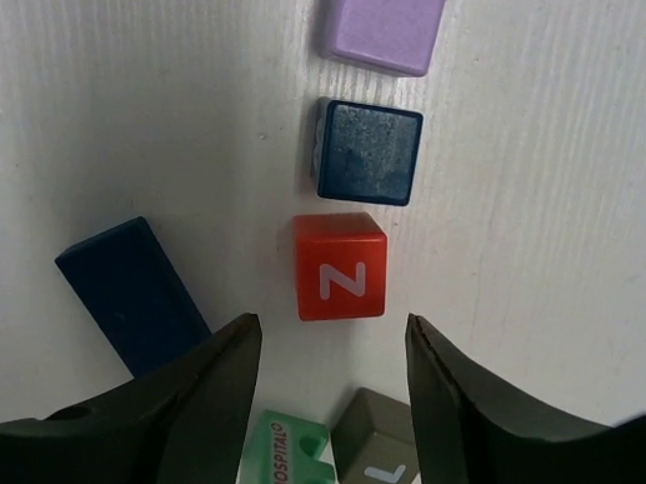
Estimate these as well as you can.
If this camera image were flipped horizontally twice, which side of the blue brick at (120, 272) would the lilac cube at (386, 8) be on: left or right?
right
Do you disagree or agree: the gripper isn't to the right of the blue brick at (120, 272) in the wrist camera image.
disagree
